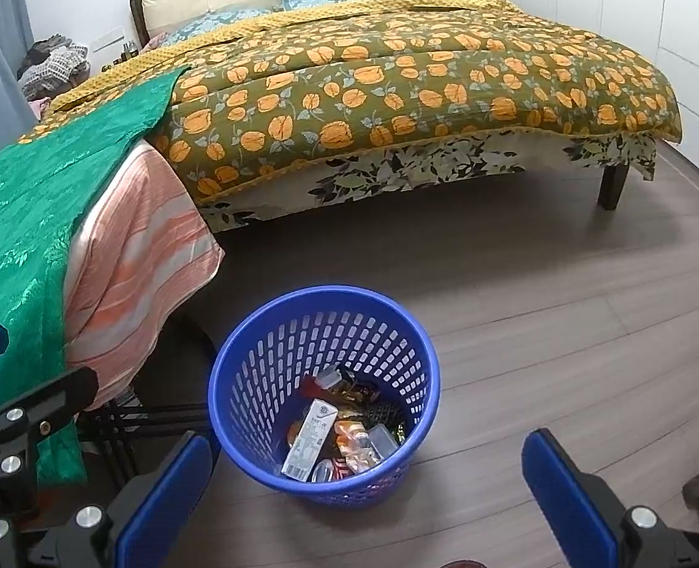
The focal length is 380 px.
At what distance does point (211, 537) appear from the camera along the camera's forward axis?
0.491 m

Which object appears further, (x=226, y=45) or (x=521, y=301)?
(x=226, y=45)

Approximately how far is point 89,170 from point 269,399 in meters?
0.408

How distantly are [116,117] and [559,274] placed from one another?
98.0cm

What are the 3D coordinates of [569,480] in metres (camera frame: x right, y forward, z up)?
(0.055, 0.073, -0.047)

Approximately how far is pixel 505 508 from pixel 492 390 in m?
0.210

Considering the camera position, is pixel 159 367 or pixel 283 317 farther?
pixel 159 367

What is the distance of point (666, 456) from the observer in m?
0.451

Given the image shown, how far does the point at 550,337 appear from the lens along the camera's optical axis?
662 millimetres

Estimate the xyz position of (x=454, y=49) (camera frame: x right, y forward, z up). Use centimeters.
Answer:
(18.9, 59.5, 45.2)

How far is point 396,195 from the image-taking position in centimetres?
101.8

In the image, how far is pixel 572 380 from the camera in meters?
0.593

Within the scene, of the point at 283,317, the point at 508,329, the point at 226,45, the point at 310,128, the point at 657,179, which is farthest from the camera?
the point at 657,179

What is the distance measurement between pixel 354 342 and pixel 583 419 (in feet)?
1.415

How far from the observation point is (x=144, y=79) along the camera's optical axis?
79.2 cm

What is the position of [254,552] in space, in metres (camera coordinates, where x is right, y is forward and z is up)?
(-0.157, 0.472, -0.417)

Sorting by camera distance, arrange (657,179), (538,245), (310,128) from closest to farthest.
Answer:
(310,128) → (538,245) → (657,179)

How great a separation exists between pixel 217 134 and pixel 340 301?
1.155 feet

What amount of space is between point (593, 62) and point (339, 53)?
560 millimetres

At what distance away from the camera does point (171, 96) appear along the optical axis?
1.848ft

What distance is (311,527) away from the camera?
1.616 ft

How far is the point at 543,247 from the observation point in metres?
0.831

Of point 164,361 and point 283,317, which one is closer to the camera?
point 283,317
